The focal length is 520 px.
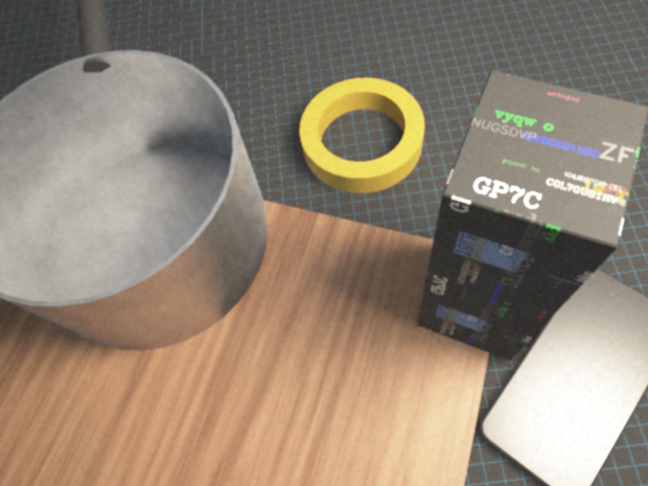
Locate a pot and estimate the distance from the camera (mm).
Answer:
[121, 195], 465 mm

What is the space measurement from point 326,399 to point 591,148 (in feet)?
0.796

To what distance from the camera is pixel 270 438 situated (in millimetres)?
366

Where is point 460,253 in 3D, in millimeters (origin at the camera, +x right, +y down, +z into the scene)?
(68, 5, 259)

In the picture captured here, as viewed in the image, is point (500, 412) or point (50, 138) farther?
point (50, 138)

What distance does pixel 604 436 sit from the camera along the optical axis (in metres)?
0.339

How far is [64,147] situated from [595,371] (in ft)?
1.457

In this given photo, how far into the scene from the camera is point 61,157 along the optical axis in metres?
0.438

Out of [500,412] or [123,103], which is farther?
[123,103]

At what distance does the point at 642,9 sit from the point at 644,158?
0.175 meters

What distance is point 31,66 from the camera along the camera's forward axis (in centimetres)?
55.8

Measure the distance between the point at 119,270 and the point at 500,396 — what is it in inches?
12.26

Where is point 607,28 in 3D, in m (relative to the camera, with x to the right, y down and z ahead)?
(0.271, -0.205, 0.497)

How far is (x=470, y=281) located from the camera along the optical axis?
28.2cm

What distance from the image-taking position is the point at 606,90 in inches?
18.37

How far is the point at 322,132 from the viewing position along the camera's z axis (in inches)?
18.72

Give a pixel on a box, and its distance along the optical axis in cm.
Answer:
(528, 210), 21.1 cm

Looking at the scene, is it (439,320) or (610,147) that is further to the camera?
(439,320)

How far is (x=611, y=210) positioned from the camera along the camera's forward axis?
0.680ft
